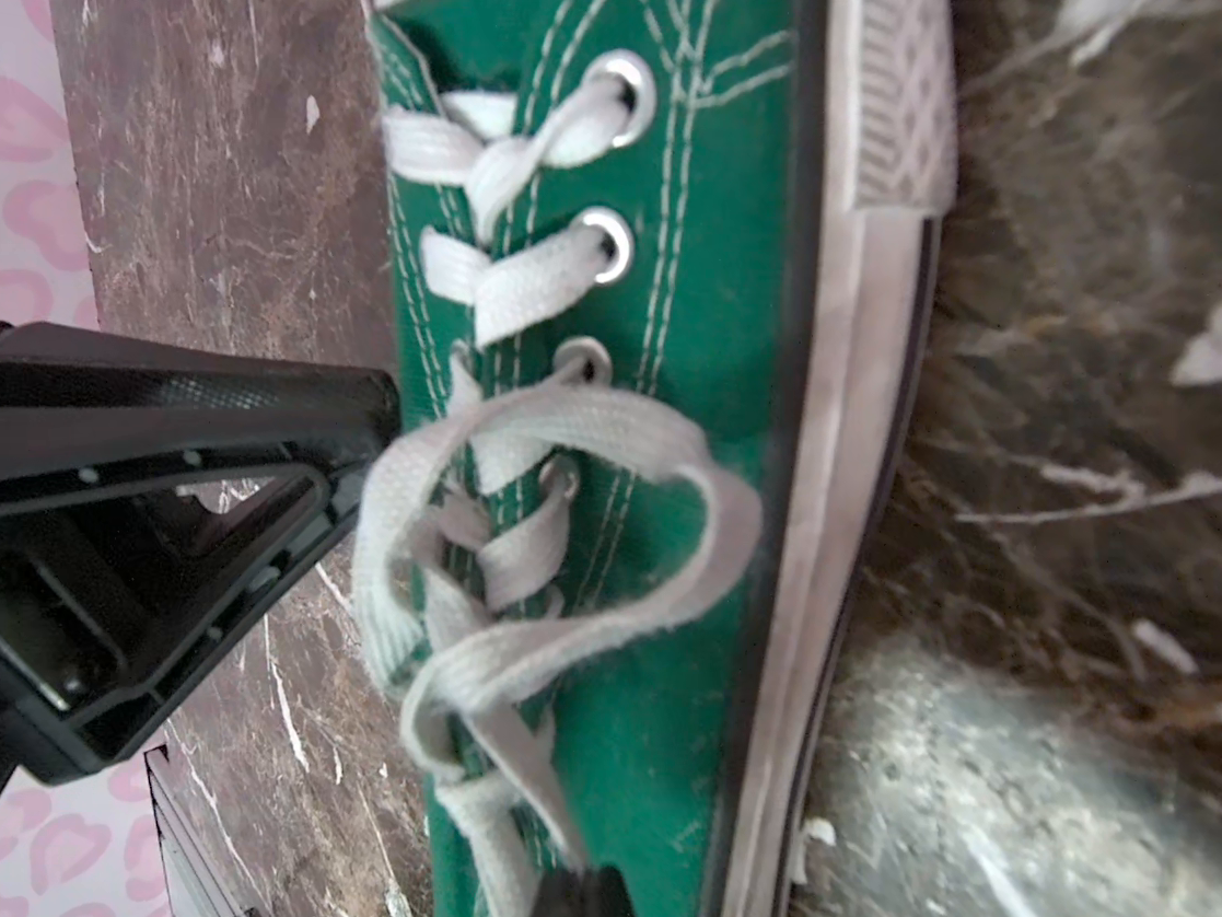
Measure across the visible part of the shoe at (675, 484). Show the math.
Actual size ≈ 7.0 cm
Opposite edges: (371, 476), (885, 491)
Size in pixels = √((885 - 371)² + (491 - 476)²) = 514 px
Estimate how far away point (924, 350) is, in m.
0.103
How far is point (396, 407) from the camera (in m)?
0.145
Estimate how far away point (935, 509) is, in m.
0.106
